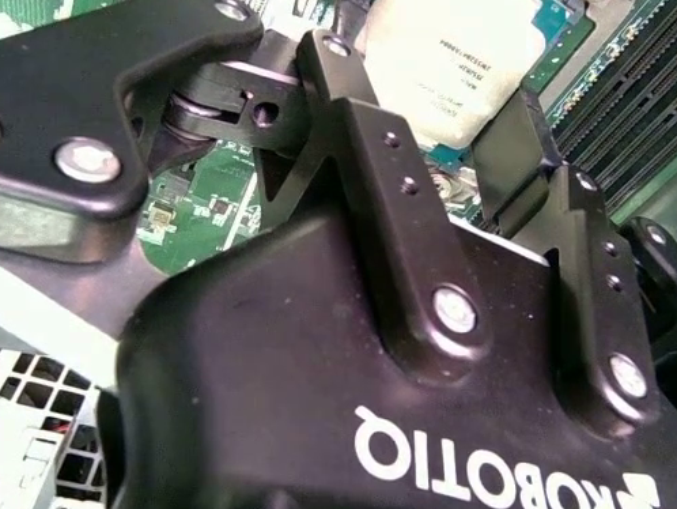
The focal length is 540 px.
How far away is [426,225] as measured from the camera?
0.072 m

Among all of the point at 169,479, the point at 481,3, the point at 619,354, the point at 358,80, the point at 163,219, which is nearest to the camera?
the point at 169,479

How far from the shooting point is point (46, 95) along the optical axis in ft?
0.214

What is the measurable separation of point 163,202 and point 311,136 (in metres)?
0.102

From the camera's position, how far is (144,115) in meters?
0.083

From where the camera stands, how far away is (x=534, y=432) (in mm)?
63

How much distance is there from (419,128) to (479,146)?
0.056 ft

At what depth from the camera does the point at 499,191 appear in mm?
126

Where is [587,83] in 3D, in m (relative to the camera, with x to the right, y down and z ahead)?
(0.069, -0.047, 0.145)

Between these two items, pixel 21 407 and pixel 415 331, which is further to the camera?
pixel 21 407

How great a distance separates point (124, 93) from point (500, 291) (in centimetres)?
5.9

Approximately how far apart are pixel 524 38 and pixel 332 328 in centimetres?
10.4

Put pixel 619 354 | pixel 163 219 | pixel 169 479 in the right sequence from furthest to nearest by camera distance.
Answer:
1. pixel 163 219
2. pixel 619 354
3. pixel 169 479

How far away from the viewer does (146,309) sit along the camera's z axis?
0.060 m

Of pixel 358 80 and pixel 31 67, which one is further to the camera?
pixel 358 80

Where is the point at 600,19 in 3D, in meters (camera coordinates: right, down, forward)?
(0.066, -0.060, 0.131)

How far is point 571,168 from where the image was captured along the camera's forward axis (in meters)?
0.110

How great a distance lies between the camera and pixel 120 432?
58mm

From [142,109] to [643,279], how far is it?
0.312 feet

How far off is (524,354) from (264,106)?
0.213 ft

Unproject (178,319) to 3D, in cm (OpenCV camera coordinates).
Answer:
(-1.6, 0.6, 5.6)

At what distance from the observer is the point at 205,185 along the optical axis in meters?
0.176

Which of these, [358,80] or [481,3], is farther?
[481,3]
